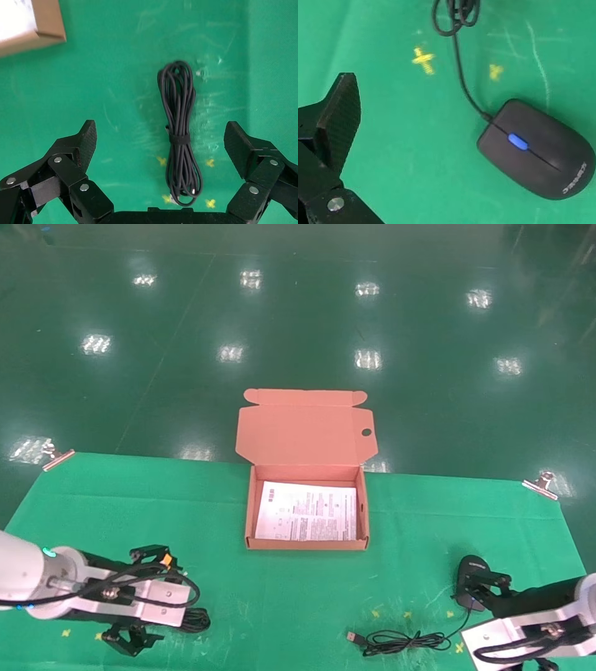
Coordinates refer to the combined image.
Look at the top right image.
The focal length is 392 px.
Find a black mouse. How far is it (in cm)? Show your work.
Location: (537, 149)
Edges: (520, 184), (557, 120)
Size in the image = √((557 - 520)² + (184 - 120)²) = 74 px
Physical size ≈ 5.8 cm
Distance = focal length · physical size / size in the image = 392 · 5.8 / 74 = 30.7 cm
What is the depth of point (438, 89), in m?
0.286
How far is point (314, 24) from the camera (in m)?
0.249
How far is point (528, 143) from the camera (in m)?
0.299
